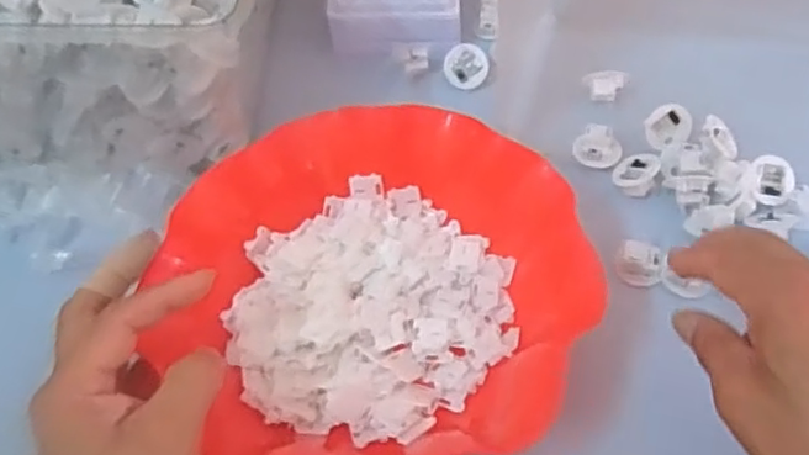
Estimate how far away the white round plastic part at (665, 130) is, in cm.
52.0
